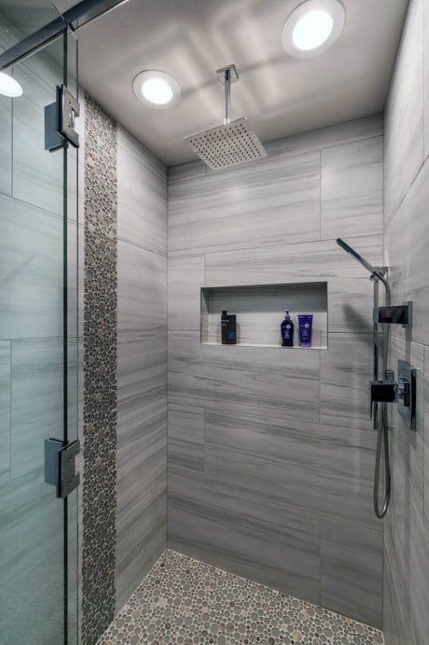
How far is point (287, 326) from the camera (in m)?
1.534
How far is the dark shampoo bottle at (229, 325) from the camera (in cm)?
166.5
